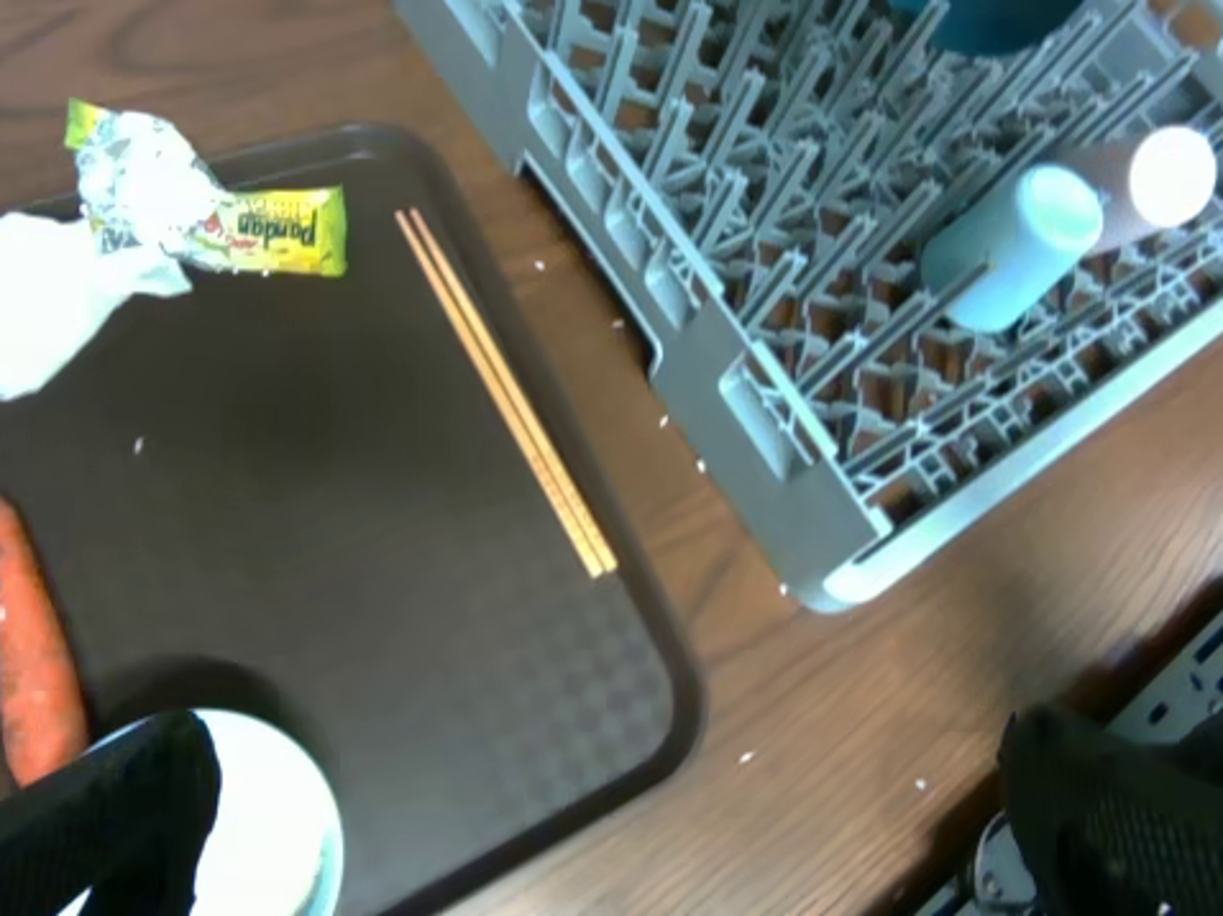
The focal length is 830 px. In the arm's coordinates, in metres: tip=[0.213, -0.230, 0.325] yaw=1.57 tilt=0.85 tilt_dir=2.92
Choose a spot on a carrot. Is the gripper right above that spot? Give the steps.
Carrot: pixel (39, 699)
Where the gripper would land: (440, 770)
Offset right in the image ≈ -0.168 m
Offset up in the image ≈ 0.025 m
Image right, in the arm's axes = (cos(yaw), sin(yaw)) = (cos(1.57), sin(1.57)) = (0.001, 1.000)
Image up, in the arm's axes = (-sin(yaw), cos(yaw)) = (-1.000, 0.001)
Move = offset right * image right + offset up * image up = -0.168 * (0.001, 1.000) + 0.025 * (-1.000, 0.001) = (-0.025, -0.168) m
Target = tip + move = (0.213, -0.230) + (-0.025, -0.168) = (0.188, -0.398) m
Distance to move = sqrt((-0.025)^2 + (-0.168)^2) = 0.170 m
Lined up (within 0.02 m)? 0.170 >= 0.02, so no
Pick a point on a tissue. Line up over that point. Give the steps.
Tissue: pixel (11, 313)
Where the gripper would land: (440, 770)
Offset right in the image ≈ -0.223 m
Offset up in the image ≈ 0.204 m
Image right, in the arm's axes = (cos(yaw), sin(yaw)) = (cos(1.57), sin(1.57)) = (0.001, 1.000)
Image up, in the arm's axes = (-sin(yaw), cos(yaw)) = (-1.000, 0.001)
Move = offset right * image right + offset up * image up = -0.223 * (0.001, 1.000) + 0.204 * (-1.000, 0.001) = (-0.204, -0.223) m
Target = tip + move = (0.213, -0.230) + (-0.204, -0.223) = (0.009, -0.453) m
Distance to move = sqrt((-0.204)^2 + (-0.223)^2) = 0.302 m
Lined up already (within 0.02 m)? 0.302 >= 0.02, so no
